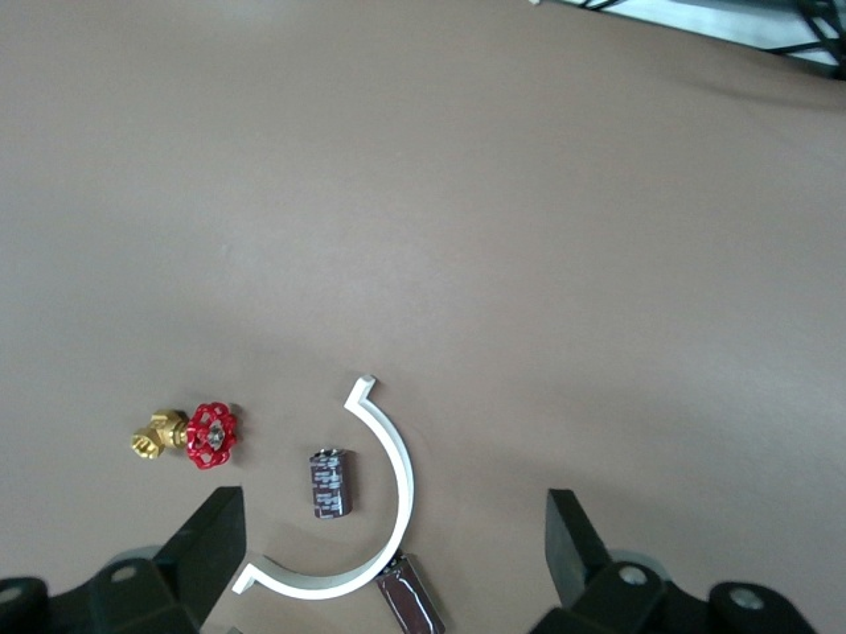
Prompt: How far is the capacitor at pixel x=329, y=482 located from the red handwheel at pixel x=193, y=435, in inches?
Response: 4.3 inches

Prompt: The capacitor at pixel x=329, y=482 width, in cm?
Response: 2.9 centimetres

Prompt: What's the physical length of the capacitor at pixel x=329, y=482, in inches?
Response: 2.0 inches

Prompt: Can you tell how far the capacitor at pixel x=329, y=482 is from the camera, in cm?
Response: 38.8 centimetres

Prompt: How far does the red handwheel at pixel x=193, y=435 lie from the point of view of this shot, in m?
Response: 0.383 metres

